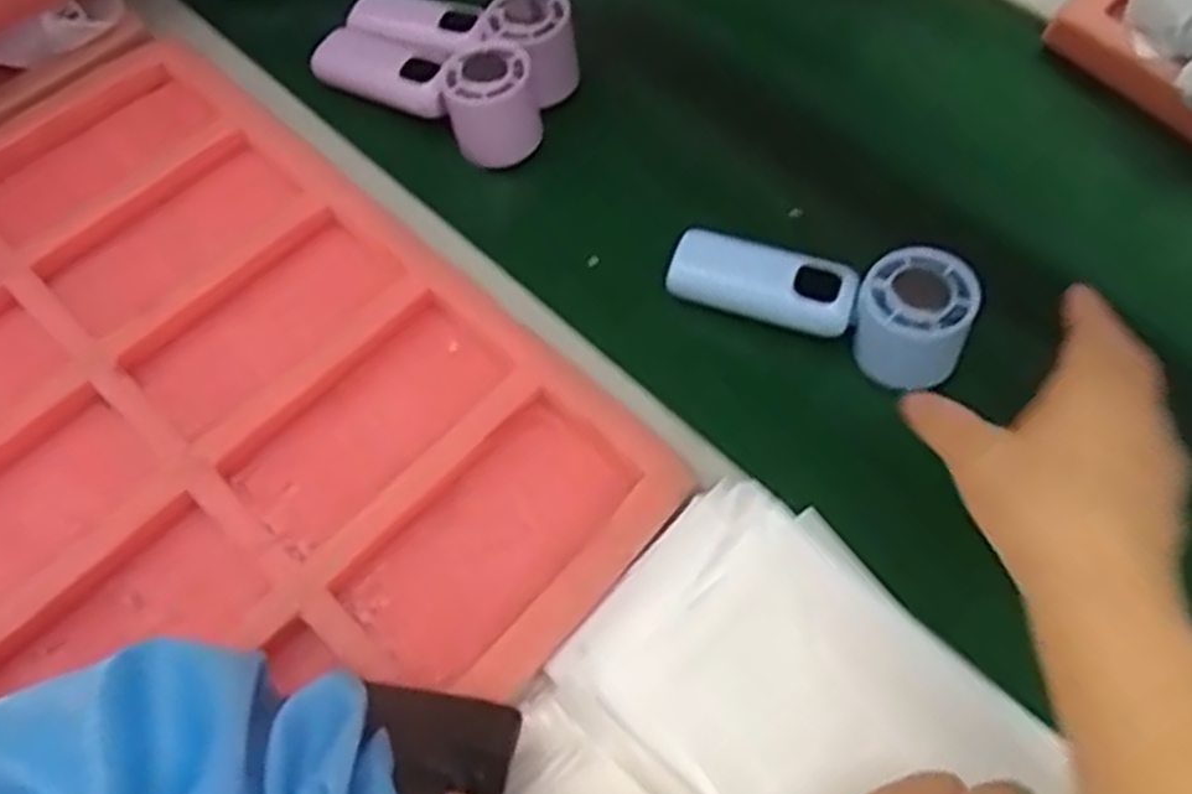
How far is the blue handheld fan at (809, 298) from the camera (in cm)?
51.6
